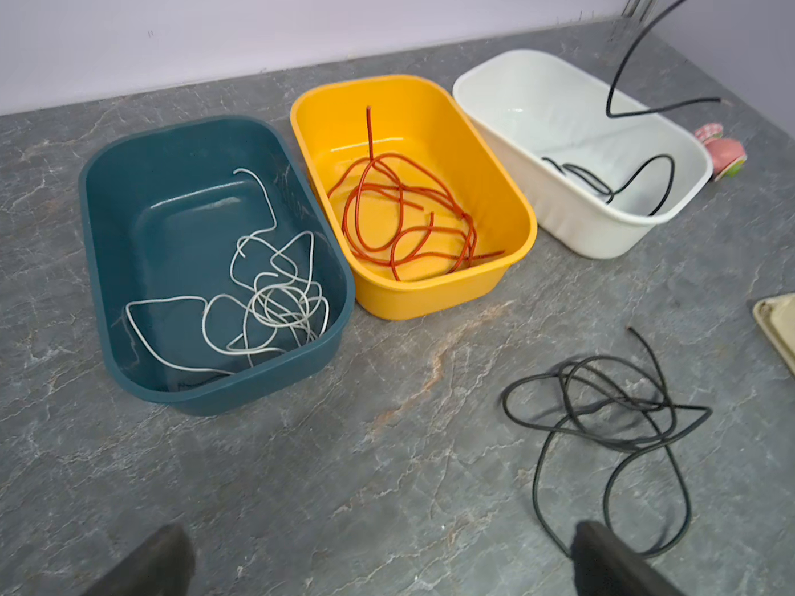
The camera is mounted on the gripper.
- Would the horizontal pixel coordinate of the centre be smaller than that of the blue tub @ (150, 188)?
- no
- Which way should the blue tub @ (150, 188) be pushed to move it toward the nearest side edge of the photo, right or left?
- left
